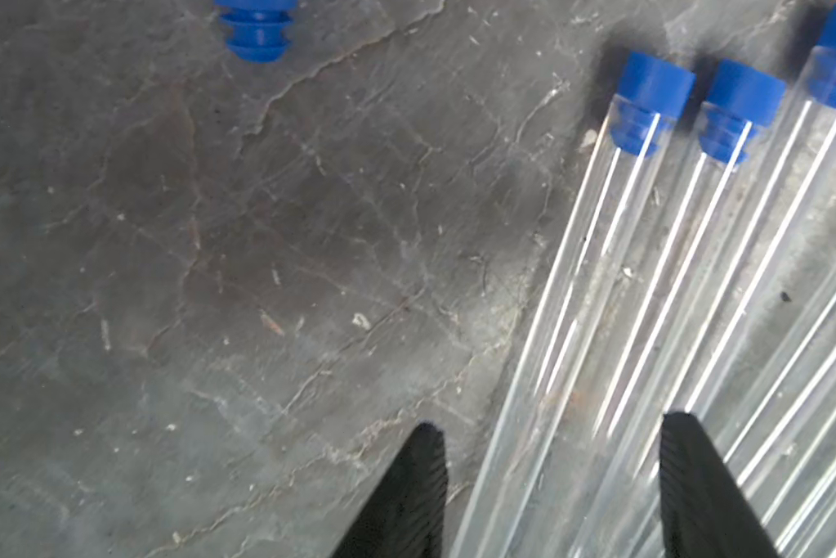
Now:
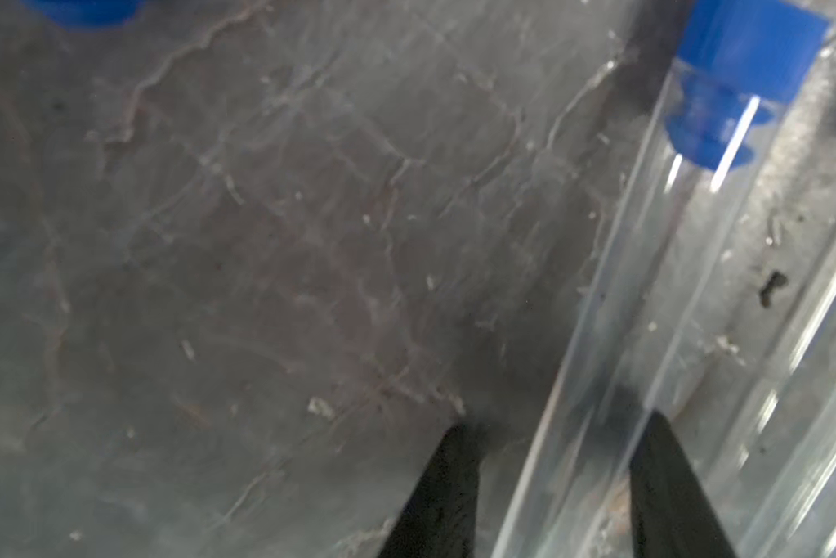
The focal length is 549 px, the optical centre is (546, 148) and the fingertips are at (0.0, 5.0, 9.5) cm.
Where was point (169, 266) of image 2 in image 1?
[272, 217]
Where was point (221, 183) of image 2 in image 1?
[312, 161]
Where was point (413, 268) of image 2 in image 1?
[430, 219]
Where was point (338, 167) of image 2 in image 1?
[388, 152]
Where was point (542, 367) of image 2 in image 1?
[510, 288]
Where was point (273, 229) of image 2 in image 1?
[343, 192]
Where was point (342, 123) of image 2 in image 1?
[392, 124]
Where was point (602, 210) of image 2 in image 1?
[550, 182]
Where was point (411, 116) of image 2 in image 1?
[434, 120]
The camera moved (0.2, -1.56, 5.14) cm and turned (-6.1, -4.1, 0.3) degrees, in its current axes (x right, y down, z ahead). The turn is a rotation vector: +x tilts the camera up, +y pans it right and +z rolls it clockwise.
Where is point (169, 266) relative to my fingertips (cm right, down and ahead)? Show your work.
Same point in image 1: (272, 217)
Lens distortion: small
Corrected for the turn = (272, 217) rotated by (6.1, 4.1, -0.3) degrees = (322, 158)
Parallax in x = 322 − 169 = 153 px
Pixels from centre = 322 − 546 = -224 px
Depth = (focal length × move right − pixels from centre × move ahead) ÷ parallax = (549 × 0.2 − (-224) × 5.14) ÷ 153 = (109.8 − (-1151.36)) ÷ 153 = 1261.16 ÷ 153 = 8.2 cm
Right of the camera = (x − centre x) × depth ÷ focal length = (169 − 546) × 8.2 ÷ 549 = -5.6 cm
Down from the camera = (y − centre y) × depth ÷ focal length = (266 − 148) × 8.2 ÷ 549 = 1.8 cm
Offset = (right, down, depth) − fingertips = (-5.6, 1.8, 8.2) − (0.0, 5.0, 9.5) = (-5.6, -3.2, -1.3) cm
Between the fingers? no
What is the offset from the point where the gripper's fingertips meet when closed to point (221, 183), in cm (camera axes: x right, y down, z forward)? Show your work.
Same point in image 1: (312, 161)
Lens distortion: small
Corrected for the turn = (312, 161) rotated by (6.1, 4.1, -0.3) degrees = (356, 104)
Parallax in x = 356 − 221 = 135 px
Pixels from centre = 356 − 546 = -190 px
Depth = (focal length × move right − pixels from centre × move ahead) ÷ parallax = (549 × 0.2 − (-190) × 5.14) ÷ 135 = (109.8 − (-976.6)) ÷ 135 = 1086.4 ÷ 135 = 8.0 cm
Right of the camera = (x − centre x) × depth ÷ focal length = (221 − 546) × 8.0 ÷ 549 = -4.7 cm
Down from the camera = (y − centre y) × depth ÷ focal length = (183 − 148) × 8.0 ÷ 549 = 0.5 cm
Offset = (right, down, depth) − fingertips = (-4.7, 0.5, 8.0) − (0.0, 5.0, 9.5) = (-4.7, -4.5, -1.5) cm
Between the fingers? no
